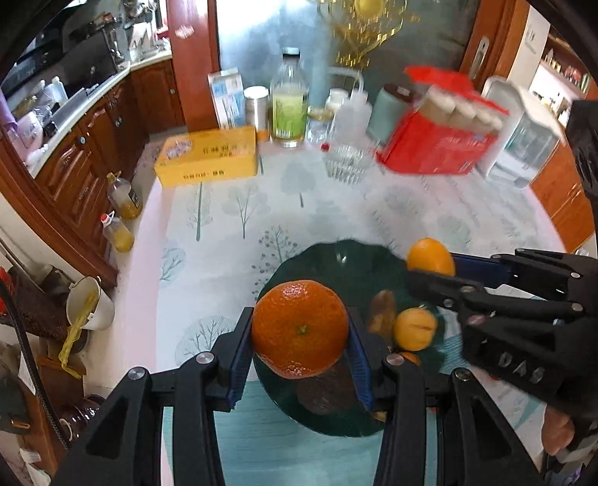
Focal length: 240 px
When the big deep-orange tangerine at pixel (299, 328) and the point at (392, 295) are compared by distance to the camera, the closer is the big deep-orange tangerine at pixel (299, 328).
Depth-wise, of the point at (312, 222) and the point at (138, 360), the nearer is the point at (138, 360).
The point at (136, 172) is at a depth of 54 inches.
